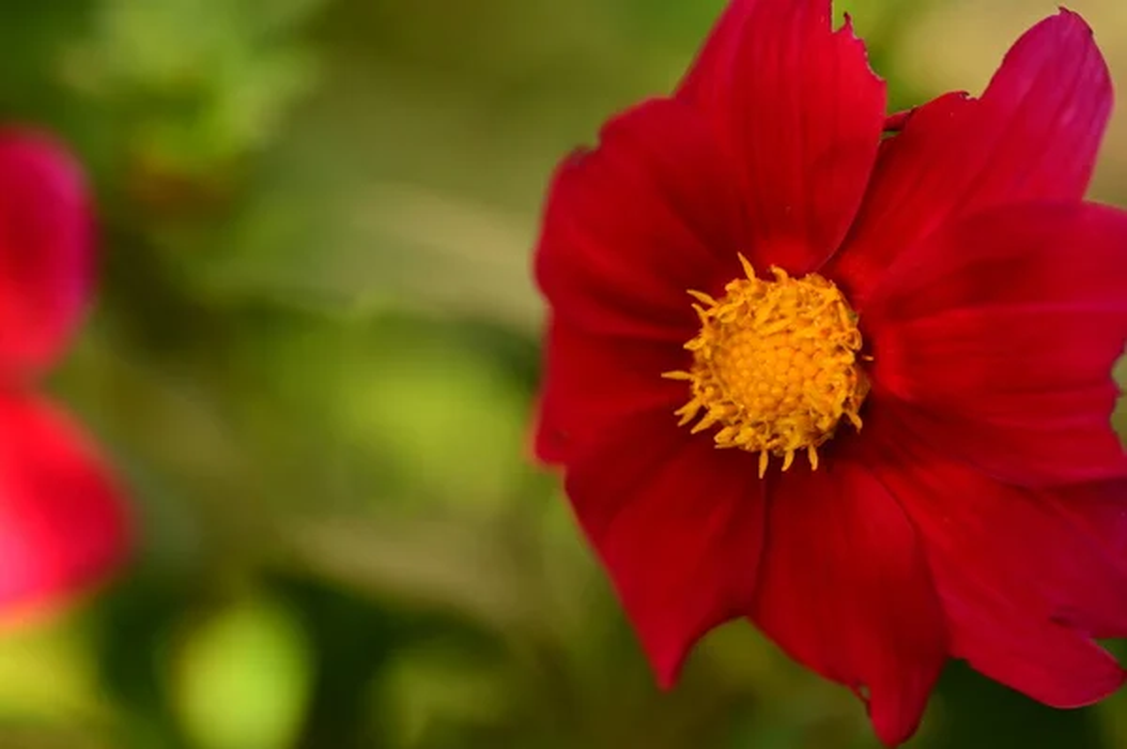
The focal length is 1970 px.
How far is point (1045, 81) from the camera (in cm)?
13.9
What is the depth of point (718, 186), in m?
0.154
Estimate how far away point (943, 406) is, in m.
0.149
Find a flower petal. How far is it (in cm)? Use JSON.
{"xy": [1009, 573], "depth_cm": 14.8}
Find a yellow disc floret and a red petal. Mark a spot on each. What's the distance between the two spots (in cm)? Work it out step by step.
Yellow disc floret: pixel (774, 365), depth ≈ 15.8 cm
Red petal: pixel (987, 147), depth ≈ 14.1 cm
Gap in the image plane ≈ 2.1 cm
Depth gap = 15.8 − 14.1 = 1.7 cm
Total distance = √(gap in the image plane² + depth gap²) = √(2.1² + 1.7²) = 2.7 cm
